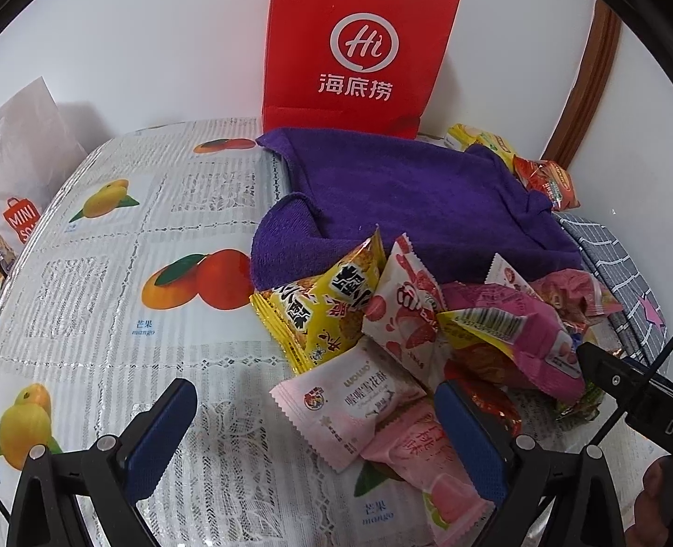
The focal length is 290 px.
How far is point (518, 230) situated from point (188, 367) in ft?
1.25

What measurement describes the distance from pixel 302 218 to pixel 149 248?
12.8 centimetres

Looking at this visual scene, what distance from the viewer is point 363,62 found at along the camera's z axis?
0.29m

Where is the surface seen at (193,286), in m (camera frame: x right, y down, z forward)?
(-0.097, 0.008, 0.179)

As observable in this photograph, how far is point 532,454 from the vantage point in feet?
0.18

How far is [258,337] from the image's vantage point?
0.16 m

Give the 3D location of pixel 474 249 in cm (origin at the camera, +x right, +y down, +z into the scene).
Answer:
(10.7, -2.0, 20.5)

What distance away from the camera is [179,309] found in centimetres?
16.6

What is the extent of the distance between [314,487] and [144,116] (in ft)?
1.79

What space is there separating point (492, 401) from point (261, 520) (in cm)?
13.7

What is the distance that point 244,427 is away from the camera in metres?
0.13

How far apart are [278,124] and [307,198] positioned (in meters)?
0.21

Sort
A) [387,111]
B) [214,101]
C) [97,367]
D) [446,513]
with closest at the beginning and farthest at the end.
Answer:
[446,513] < [97,367] < [387,111] < [214,101]

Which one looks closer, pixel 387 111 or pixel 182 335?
pixel 182 335

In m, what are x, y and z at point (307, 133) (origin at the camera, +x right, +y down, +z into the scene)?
(-0.031, -0.164, 0.307)

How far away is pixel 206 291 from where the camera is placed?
0.18 m

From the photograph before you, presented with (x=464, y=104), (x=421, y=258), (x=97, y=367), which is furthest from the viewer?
(x=464, y=104)

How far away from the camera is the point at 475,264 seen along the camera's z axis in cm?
20.7

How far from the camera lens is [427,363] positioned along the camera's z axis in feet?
0.54

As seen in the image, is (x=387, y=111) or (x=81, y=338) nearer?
(x=81, y=338)

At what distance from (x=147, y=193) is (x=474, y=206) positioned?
373 mm

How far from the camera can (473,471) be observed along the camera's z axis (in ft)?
0.22

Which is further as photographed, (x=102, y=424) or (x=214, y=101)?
(x=214, y=101)
